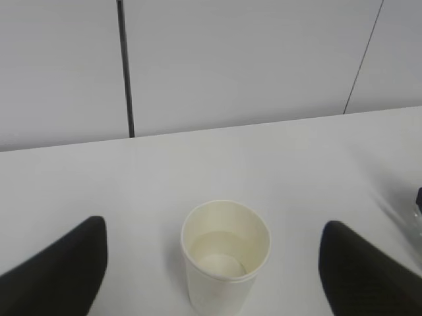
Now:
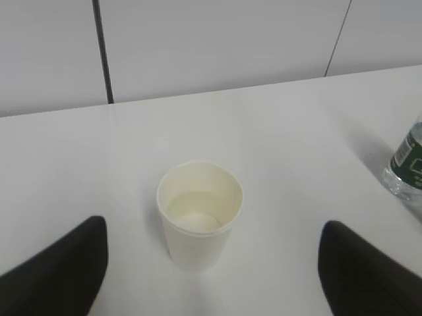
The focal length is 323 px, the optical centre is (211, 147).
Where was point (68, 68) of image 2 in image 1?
[93, 103]
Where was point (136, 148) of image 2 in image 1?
[155, 183]
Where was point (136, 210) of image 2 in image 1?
[156, 249]
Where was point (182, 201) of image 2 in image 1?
[205, 241]
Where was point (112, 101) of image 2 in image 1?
[133, 135]
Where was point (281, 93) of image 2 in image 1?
[300, 130]
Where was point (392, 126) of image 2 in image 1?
[416, 166]
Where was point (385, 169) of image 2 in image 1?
[413, 213]
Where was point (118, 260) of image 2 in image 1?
[136, 303]
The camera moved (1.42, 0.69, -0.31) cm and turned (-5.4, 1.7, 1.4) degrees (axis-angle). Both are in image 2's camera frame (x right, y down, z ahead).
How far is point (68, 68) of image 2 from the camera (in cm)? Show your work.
Same point in image 1: (93, 103)
Lens distortion: small
With the camera's turn undone = (93, 103) rotated by (5.4, -1.7, -1.4) degrees = (78, 74)
Shift in x = 78 - 68 = 10 px
Pixels from centre = 78 - 211 = -133 px
Depth = (focal length * move right - pixels from centre * move ahead) / shift = (323 * 1.42 - (-133) * (-0.31)) / 10 = (458.66 - 41.23) / 10 = 417.43 / 10 = 41.7 cm
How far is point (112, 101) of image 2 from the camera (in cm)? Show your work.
Same point in image 1: (133, 135)
Lens distortion: small
With the camera's turn undone = (133, 135) rotated by (5.4, -1.7, -1.4) degrees = (121, 106)
Shift in x = 121 - 112 = 9 px, too small to triangulate
Depth by eye ≈ 47.5 cm
